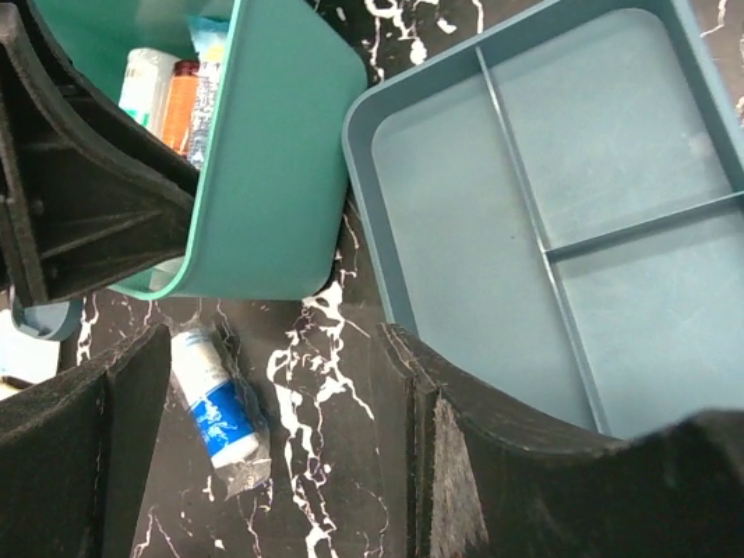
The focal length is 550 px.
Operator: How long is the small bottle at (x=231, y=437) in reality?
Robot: about 0.084 m
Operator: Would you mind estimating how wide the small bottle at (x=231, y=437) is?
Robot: about 0.030 m
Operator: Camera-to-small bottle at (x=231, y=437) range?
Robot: about 0.321 m
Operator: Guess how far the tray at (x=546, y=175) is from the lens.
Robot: about 0.260 m
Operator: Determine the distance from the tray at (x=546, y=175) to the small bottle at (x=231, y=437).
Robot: about 0.221 m
